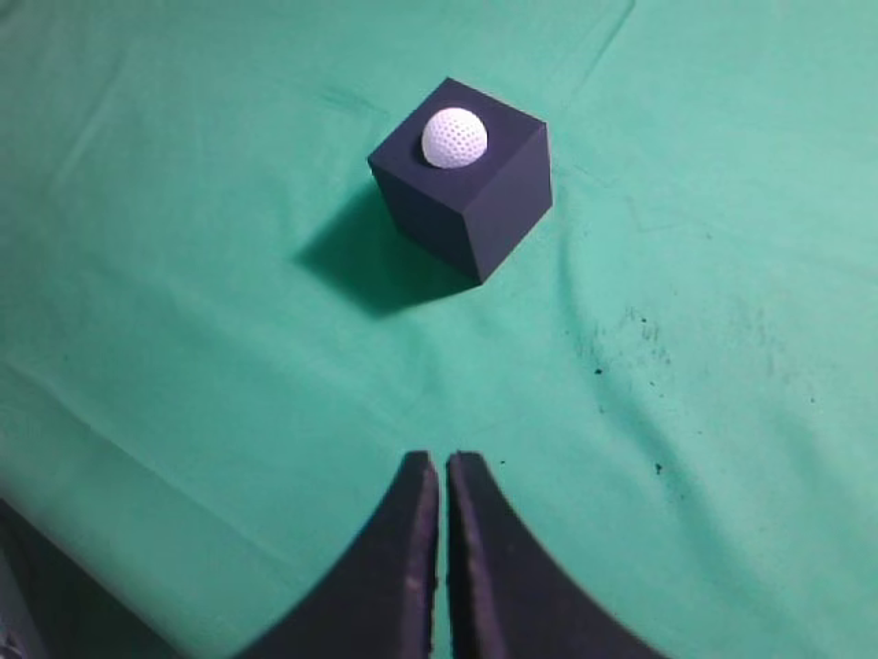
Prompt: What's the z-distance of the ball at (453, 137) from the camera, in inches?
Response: 15.4 in or so.

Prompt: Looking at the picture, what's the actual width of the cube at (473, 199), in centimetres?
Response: Something like 11.3 cm.

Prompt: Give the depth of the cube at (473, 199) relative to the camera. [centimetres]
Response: I'd say 38.2 cm.

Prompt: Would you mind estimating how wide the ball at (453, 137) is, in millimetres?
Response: Around 39 mm, I'd say.

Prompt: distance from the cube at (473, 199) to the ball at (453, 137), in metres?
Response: My estimate is 0.040 m.

